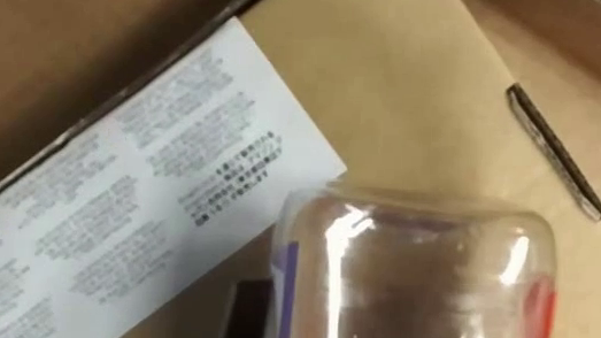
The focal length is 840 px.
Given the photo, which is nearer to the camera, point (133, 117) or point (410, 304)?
point (410, 304)

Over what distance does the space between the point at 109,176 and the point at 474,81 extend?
10.1 cm

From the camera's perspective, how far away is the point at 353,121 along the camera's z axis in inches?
8.94

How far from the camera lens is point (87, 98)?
0.832 ft

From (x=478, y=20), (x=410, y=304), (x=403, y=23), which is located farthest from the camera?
(x=478, y=20)

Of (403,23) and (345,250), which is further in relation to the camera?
(403,23)

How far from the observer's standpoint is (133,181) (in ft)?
0.749

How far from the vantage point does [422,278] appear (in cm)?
18.6

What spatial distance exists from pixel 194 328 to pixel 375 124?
0.244 ft

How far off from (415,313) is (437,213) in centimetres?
2.4

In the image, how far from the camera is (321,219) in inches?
7.78

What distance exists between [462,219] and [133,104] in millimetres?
94

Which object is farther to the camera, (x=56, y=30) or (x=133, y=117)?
(x=56, y=30)

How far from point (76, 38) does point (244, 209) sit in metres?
0.074

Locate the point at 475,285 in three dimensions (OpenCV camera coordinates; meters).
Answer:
(0.039, 0.026, 0.184)

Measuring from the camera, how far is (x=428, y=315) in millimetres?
186

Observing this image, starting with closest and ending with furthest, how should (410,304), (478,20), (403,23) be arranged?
(410,304) < (403,23) < (478,20)

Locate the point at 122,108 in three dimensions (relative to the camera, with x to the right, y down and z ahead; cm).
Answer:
(-4.7, -1.6, 22.7)

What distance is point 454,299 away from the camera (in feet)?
0.606

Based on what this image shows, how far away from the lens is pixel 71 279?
0.755 feet

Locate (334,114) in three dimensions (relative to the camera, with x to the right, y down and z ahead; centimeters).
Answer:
(0.9, -1.4, 22.7)

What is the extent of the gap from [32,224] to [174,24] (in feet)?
0.232

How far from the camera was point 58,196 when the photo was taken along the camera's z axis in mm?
229
